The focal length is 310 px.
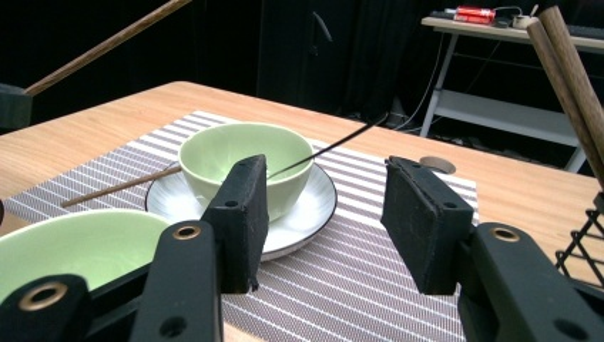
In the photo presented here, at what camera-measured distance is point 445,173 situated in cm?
42.1

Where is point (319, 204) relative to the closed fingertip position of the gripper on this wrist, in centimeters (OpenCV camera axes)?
(1.0, 2.7, 20.1)

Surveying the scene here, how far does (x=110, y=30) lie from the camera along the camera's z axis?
109.5 cm

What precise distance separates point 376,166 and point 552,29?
0.878ft

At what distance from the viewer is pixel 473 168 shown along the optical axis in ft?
1.432

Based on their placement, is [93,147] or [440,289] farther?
[93,147]

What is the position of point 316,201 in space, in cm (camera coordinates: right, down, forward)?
(1.6, 3.1, 32.0)

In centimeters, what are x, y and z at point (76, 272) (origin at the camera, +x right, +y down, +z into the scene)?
(-13.3, 6.0, 18.2)

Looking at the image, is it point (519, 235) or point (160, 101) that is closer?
point (519, 235)

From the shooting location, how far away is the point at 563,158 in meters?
1.793

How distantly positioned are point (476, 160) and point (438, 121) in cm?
174.8

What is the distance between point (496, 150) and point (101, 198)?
7.162 ft

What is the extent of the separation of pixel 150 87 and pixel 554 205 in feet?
4.596

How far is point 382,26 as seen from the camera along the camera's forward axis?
1875 millimetres

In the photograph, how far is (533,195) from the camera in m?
0.386

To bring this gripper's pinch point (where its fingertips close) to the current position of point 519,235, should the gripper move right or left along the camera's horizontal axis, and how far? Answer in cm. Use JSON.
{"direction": "right", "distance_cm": 3.8}

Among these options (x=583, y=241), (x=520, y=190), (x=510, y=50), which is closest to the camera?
(x=583, y=241)

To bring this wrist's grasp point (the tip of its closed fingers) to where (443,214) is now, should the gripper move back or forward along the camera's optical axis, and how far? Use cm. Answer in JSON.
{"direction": "back", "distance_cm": 4.1}

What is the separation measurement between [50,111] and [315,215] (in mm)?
1112

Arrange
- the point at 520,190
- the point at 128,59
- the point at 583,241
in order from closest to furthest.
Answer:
the point at 583,241, the point at 520,190, the point at 128,59

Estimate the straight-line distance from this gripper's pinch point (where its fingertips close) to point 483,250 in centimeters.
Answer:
5.8

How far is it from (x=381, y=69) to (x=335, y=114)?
423 mm

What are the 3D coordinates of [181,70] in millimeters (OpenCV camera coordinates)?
(-556, -469, 1439)

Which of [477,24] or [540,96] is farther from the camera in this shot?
[540,96]

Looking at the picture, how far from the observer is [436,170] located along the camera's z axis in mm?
424

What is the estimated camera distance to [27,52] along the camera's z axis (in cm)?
90.3

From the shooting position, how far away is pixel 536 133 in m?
1.566
